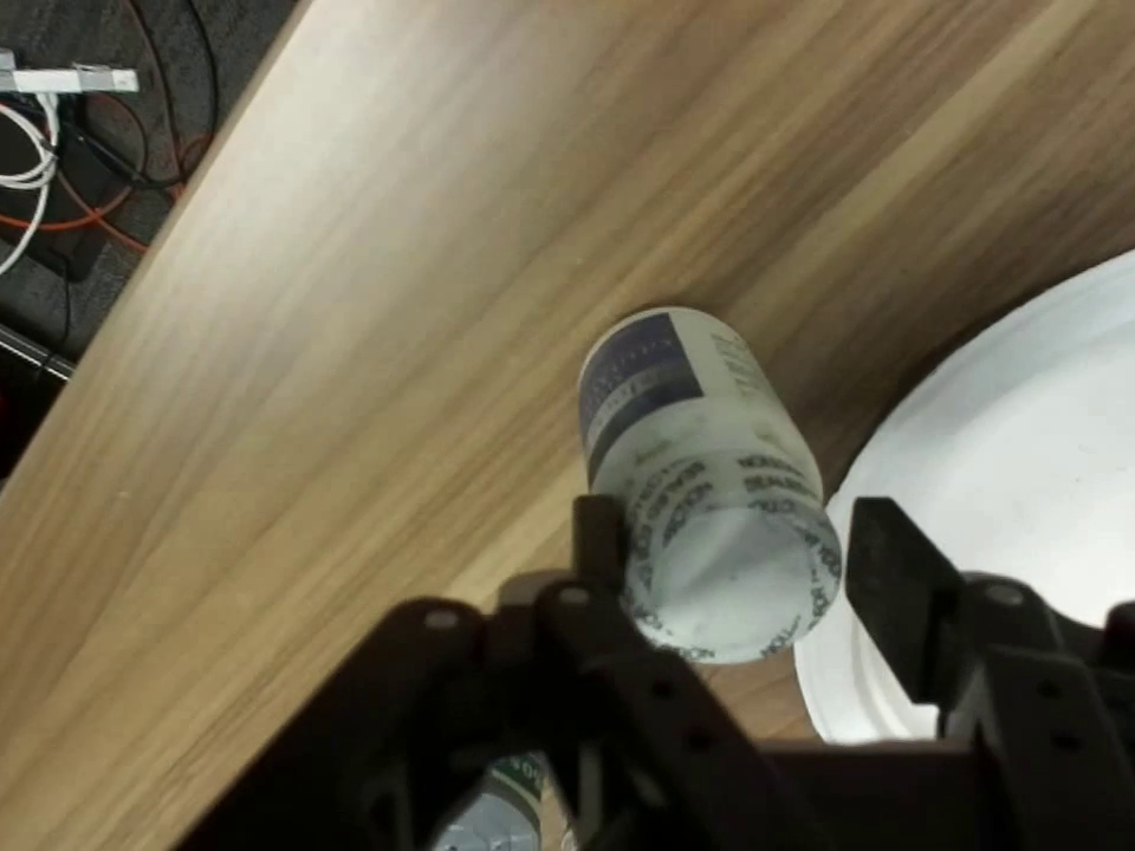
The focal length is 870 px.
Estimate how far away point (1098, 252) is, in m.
0.208
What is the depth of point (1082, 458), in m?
0.232
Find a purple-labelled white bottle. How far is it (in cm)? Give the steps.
Position in the image: (694, 409)
Edges: (625, 509), (809, 450)
Apparent size = sqrt((809 - 625)^2 + (509 - 450)^2) = 193 px
Real size: about 3.6 cm
Distance = focal length * real size / apparent size = 870 * 3.6 / 193 = 16.2 cm
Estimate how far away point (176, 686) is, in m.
0.288
